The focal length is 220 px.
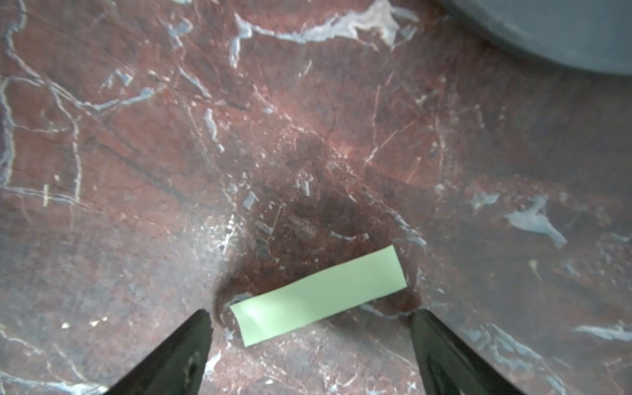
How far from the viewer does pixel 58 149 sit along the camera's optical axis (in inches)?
3.61

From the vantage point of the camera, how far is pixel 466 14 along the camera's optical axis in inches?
2.59

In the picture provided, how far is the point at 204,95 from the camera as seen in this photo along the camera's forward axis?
0.08 meters

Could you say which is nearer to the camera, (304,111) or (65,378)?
(304,111)

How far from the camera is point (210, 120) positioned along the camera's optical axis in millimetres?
86

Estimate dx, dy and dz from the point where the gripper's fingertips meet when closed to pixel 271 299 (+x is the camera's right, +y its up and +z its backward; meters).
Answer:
(-0.018, 0.007, -0.003)

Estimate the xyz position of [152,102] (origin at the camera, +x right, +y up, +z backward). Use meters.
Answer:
(-0.061, 0.033, -0.086)

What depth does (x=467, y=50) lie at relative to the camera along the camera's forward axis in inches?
3.01

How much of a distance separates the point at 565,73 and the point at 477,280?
0.250ft

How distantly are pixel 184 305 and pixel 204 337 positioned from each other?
2.0cm

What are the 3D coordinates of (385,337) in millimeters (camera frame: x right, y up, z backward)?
(34, -60, -100)

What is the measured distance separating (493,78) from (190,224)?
0.417ft

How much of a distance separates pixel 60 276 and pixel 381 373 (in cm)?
15.6

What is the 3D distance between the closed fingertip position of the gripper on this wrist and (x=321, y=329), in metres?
0.01

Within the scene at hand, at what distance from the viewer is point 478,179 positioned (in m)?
0.09

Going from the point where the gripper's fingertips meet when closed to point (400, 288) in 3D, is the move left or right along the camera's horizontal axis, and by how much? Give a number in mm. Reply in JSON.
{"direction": "right", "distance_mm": 38}

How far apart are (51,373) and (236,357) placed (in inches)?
3.91

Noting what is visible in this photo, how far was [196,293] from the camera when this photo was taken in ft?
0.33

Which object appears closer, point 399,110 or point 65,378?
point 399,110

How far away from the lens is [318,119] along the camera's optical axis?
84 millimetres

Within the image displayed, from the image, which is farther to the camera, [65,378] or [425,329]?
[65,378]

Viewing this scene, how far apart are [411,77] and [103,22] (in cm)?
11.4

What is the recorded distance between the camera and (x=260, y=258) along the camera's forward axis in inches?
3.78

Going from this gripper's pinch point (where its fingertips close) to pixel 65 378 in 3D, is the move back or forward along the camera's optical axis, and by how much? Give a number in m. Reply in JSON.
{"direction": "forward", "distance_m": 0.019}

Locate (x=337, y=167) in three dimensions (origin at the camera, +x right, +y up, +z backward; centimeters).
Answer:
(1.1, 1.0, -8.7)
